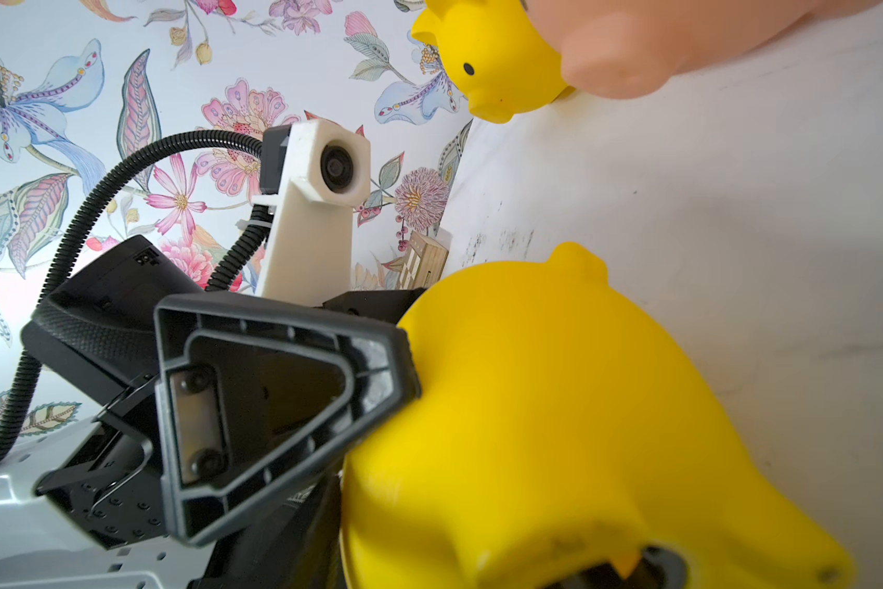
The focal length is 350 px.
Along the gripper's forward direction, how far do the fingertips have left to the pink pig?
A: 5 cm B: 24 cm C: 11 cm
A
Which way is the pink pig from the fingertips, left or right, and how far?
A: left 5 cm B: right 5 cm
B
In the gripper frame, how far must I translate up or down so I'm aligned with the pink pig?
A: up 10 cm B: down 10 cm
A
